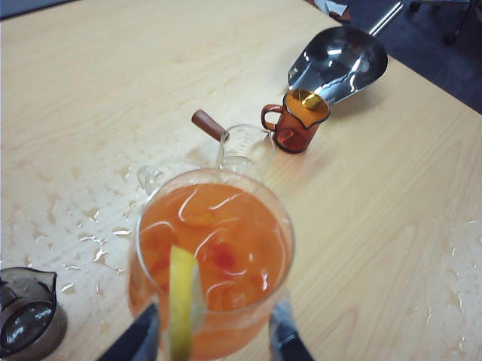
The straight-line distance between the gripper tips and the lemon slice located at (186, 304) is 10 mm.
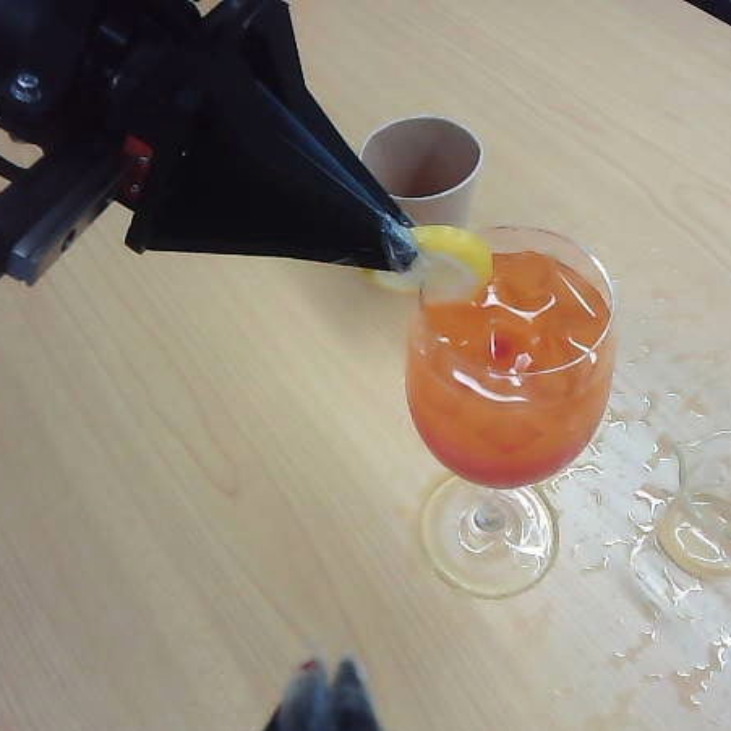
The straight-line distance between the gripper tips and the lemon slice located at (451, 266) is 165 mm.
